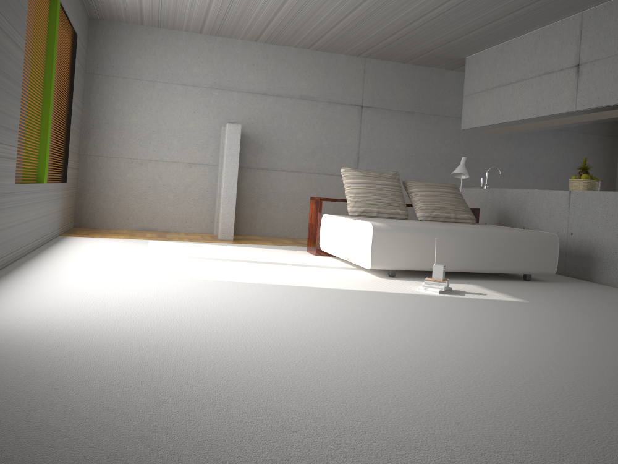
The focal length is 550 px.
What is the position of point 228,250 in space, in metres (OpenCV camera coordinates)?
(-0.97, 0.22, 6.59)

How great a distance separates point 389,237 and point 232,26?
14.8ft

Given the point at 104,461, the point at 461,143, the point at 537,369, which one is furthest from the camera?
the point at 461,143

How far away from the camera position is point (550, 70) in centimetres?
684

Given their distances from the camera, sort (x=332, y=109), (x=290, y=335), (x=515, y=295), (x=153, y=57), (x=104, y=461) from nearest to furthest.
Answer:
(x=104, y=461), (x=290, y=335), (x=515, y=295), (x=153, y=57), (x=332, y=109)

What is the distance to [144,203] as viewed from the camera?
27.6 ft

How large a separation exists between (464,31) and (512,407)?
6.42m

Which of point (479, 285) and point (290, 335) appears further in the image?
point (479, 285)

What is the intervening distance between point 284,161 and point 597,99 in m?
4.66

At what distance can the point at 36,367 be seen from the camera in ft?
7.21

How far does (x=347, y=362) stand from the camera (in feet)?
8.40

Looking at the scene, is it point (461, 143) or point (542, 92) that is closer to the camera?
point (542, 92)

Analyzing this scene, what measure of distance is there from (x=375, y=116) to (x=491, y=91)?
203 centimetres

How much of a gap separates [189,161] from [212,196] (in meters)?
0.67

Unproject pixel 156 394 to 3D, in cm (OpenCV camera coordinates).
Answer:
(-55, 58, 202)

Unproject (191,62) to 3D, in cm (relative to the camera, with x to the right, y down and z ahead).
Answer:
(-185, -266, 841)

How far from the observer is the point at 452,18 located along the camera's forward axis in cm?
687

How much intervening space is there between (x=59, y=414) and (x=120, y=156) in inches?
275

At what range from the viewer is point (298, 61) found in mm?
8873

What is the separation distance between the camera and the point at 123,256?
5470mm

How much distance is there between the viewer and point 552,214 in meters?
6.77

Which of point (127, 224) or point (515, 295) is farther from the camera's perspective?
point (127, 224)

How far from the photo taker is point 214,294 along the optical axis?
3.90 m
